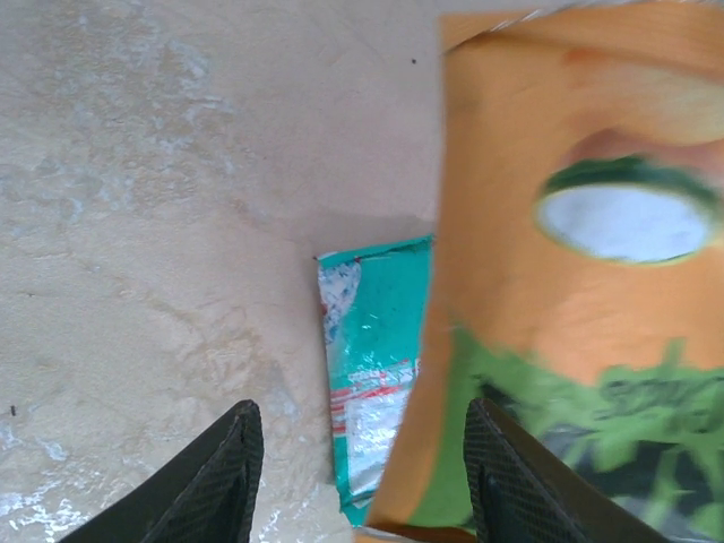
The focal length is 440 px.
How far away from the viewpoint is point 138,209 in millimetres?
204

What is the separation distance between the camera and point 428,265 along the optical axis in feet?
0.845

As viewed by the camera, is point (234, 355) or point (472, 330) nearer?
point (472, 330)

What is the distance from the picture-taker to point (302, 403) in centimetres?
24.1

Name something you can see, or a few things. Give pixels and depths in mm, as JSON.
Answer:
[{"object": "teal packet", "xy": [373, 373], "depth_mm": 232}, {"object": "hanging orange packet", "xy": [577, 283], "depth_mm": 104}]

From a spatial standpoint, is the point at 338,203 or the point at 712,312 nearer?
the point at 712,312

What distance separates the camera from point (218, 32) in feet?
0.743

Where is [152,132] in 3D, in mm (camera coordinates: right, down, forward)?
(-98, -64, 208)

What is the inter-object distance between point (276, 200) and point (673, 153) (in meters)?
0.181

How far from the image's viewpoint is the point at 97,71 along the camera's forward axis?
0.198 metres

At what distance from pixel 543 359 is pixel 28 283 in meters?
0.197

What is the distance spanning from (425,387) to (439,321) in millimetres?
20

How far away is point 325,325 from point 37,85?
169mm

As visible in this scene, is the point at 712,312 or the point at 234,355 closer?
the point at 712,312

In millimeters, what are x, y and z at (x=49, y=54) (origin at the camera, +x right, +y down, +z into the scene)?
(-133, -92, 188)

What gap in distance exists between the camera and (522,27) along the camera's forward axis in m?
0.110

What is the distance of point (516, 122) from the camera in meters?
0.109

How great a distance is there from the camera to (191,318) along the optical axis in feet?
0.700
